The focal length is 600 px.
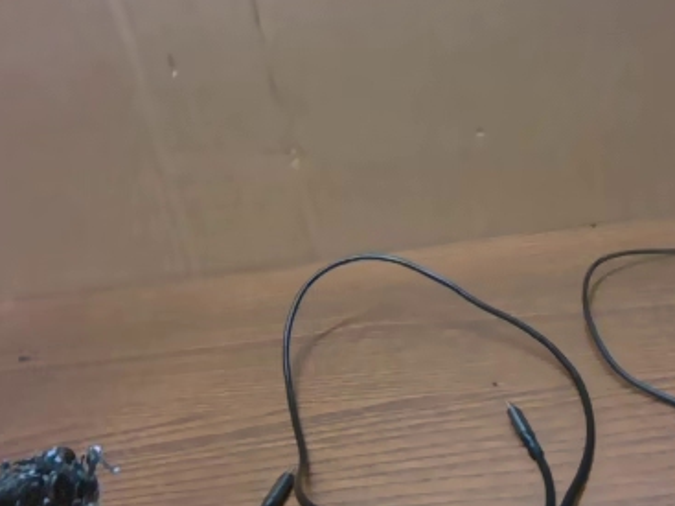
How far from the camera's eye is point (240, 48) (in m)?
0.592

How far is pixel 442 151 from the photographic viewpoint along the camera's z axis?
0.592m

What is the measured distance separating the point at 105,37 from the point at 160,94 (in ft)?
0.239

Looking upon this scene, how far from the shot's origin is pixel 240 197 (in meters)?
0.656

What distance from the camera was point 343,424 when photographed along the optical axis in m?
0.402

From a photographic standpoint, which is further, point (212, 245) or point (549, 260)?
point (212, 245)

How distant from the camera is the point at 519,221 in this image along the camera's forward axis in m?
0.604

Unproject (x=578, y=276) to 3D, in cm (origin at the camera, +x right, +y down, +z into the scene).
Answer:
(21.2, 2.1, 50.5)

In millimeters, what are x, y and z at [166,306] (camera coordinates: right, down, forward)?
(-177, 56, 644)

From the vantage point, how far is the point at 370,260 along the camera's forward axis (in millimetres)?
631

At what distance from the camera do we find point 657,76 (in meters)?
0.522

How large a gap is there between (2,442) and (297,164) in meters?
0.353

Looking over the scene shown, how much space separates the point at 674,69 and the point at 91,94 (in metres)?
0.573

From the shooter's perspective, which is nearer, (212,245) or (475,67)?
(475,67)

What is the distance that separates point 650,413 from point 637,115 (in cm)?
31.7

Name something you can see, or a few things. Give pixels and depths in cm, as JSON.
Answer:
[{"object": "brown cardboard wall", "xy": [401, 83], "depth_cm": 57.4}]

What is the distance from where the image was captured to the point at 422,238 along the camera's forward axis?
0.632 meters

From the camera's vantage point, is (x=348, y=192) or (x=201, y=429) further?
(x=348, y=192)
